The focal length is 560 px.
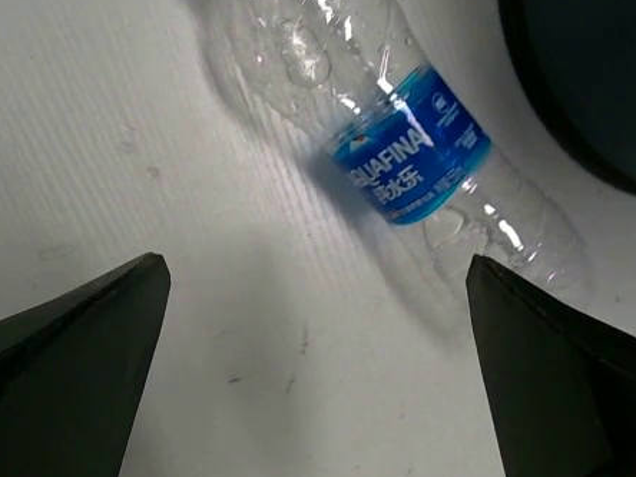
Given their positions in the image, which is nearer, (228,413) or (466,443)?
(228,413)

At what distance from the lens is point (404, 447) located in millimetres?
283

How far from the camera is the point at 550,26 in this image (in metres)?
0.26

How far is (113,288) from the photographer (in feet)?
0.40

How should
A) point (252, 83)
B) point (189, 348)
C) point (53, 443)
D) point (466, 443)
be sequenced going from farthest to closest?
point (466, 443), point (189, 348), point (252, 83), point (53, 443)

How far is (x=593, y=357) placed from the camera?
0.08 m

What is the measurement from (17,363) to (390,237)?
20.6 cm

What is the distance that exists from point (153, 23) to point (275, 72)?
0.208 ft

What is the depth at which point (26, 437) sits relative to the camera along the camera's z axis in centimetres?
8.8

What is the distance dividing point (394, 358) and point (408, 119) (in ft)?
0.41

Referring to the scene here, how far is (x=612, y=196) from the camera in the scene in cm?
30.4

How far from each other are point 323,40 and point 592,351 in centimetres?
16.1

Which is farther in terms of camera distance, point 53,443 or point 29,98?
point 29,98

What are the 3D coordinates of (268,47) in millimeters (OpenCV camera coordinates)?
(-19, -75, 219)

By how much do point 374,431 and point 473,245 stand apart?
4.12 inches

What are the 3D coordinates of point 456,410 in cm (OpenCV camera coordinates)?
(7.1, 8.8, 28.9)

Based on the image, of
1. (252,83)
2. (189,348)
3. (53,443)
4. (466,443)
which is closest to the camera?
(53,443)

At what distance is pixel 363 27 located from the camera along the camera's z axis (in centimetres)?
20.5

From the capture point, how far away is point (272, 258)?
0.26 metres

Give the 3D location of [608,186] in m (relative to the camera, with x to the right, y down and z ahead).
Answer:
(0.161, -0.029, 0.303)

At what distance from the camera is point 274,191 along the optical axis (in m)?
0.26

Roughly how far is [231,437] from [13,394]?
0.626ft
